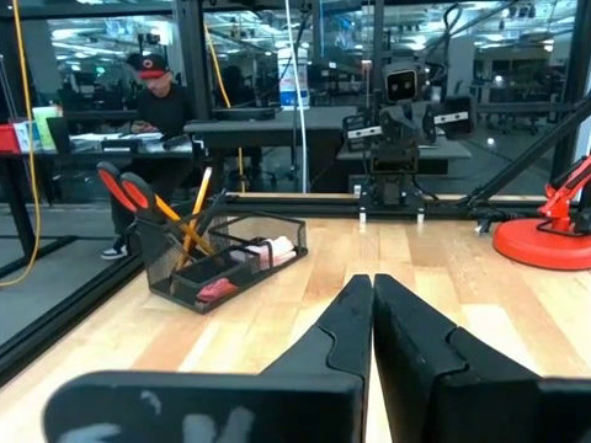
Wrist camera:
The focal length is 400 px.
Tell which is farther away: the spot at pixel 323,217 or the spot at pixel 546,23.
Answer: Given the spot at pixel 323,217 and the spot at pixel 546,23, the farther one from the lens is the spot at pixel 546,23.
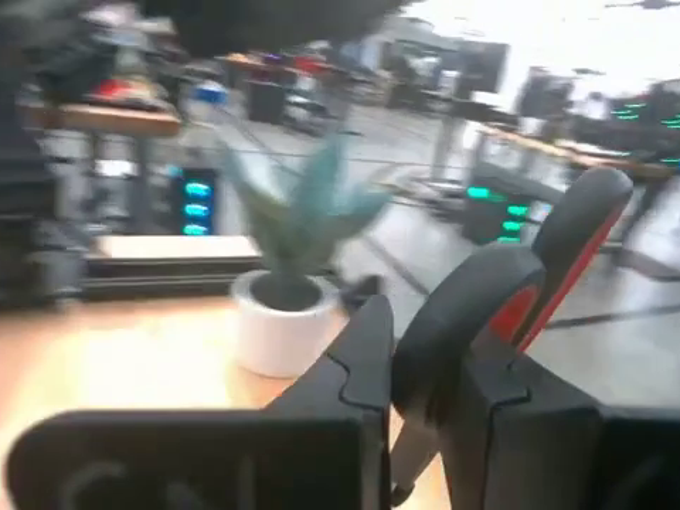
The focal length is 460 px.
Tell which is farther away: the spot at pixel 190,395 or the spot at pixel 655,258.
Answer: Given the spot at pixel 190,395 and the spot at pixel 655,258, the farther one from the lens is the spot at pixel 655,258.
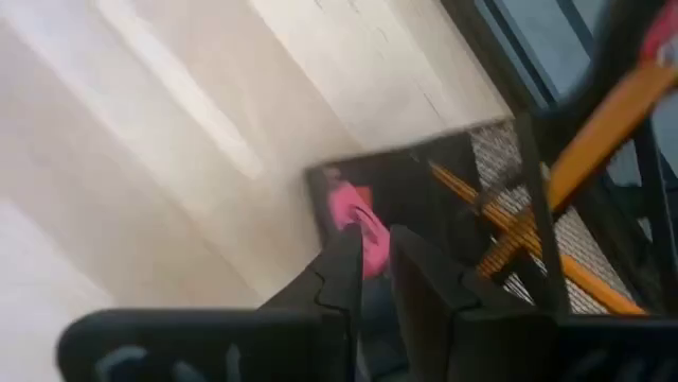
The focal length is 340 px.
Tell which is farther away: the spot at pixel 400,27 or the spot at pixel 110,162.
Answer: Given the spot at pixel 400,27 and the spot at pixel 110,162, the farther one from the lens is the spot at pixel 400,27.
